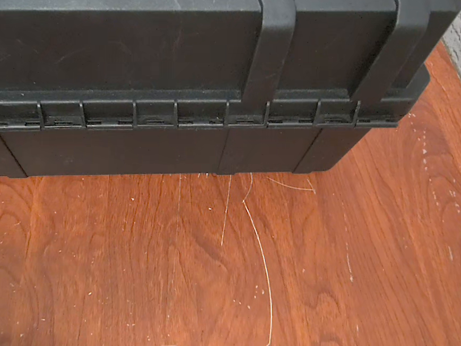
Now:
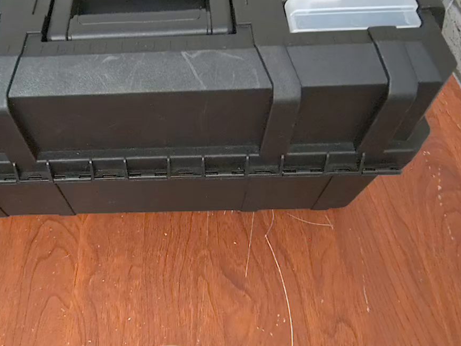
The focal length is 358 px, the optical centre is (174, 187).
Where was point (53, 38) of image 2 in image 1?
out of view
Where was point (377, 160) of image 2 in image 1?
[372, 111]
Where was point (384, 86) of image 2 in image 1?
[391, 14]
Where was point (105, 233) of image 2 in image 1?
[62, 198]
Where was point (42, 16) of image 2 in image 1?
out of view
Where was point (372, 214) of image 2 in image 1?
[356, 178]
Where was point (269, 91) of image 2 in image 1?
[258, 14]
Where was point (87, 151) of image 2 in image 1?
[35, 92]
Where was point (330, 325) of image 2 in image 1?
[312, 296]
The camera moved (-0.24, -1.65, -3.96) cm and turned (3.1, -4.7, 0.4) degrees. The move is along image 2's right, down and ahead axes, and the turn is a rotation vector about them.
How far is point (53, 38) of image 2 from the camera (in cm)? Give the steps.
Match in image 1: out of view, so can't triangulate
Depth by eye ≈ 23.0 cm
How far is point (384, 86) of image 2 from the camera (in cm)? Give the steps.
Match in image 1: (391, 14)
Lens distortion: small, but non-square pixels can throw off triangulation
Depth by eye ≈ 21.6 cm
